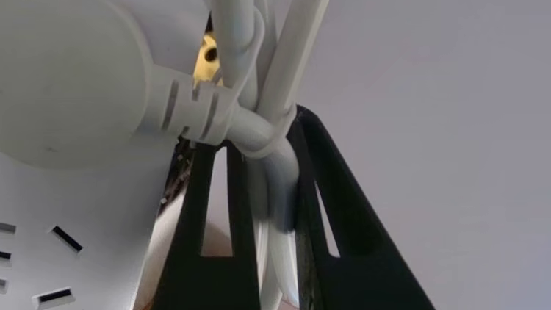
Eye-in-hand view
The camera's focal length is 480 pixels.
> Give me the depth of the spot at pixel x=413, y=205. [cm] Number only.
33.0
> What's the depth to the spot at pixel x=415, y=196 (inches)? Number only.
12.7
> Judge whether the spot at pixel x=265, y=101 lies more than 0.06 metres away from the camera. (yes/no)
yes
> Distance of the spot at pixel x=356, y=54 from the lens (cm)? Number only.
26.8
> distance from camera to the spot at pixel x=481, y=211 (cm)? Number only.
30.5
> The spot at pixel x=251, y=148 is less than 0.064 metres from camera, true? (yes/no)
no
